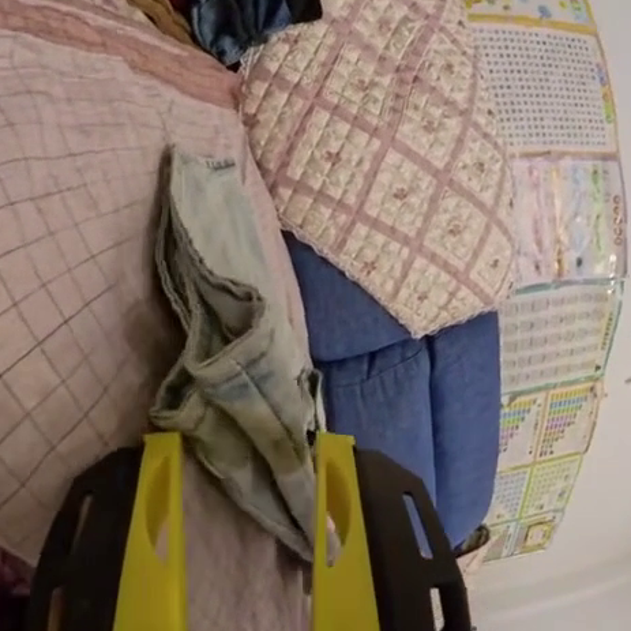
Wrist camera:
### How far back from the lens is the spot at pixel (389, 109)?
[A] 181.7cm
[B] 93.7cm
[B]

### Distance of the spot at pixel (575, 583) from the lens?
[A] 275.5cm
[B] 591.8cm
[A]

### which one closer to camera, the spot at pixel (241, 555) or the spot at pixel (27, 394)?
[A] the spot at pixel (27, 394)
[B] the spot at pixel (241, 555)
[A]

